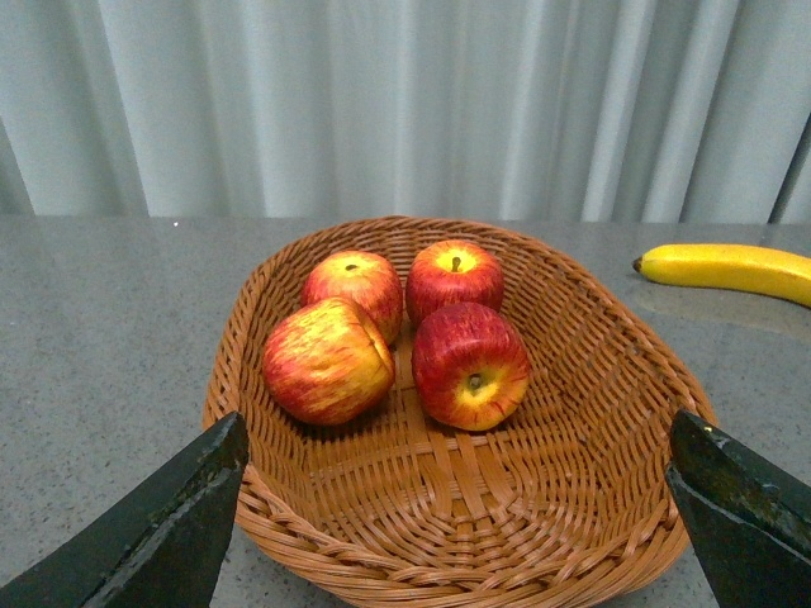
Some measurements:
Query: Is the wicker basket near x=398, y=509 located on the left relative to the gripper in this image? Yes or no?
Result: yes
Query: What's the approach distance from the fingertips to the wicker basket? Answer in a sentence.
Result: Only counting the approach direction, the wicker basket is forward of the fingertip plane by 3.4 inches.
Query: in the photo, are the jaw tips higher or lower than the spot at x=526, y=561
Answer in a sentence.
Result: The jaw tips are higher in the photo.
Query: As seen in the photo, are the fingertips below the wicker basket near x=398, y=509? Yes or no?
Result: No.
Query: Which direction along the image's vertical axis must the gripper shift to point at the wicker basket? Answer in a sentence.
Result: From the wrist cam's viewpoint, getting the tool on the wicker basket means going down.
